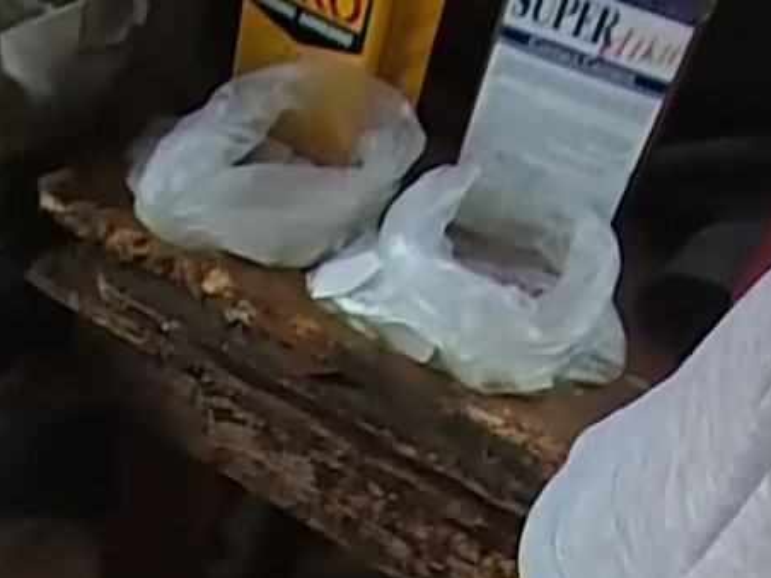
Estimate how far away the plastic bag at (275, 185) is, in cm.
86.1
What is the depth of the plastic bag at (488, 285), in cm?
84.0
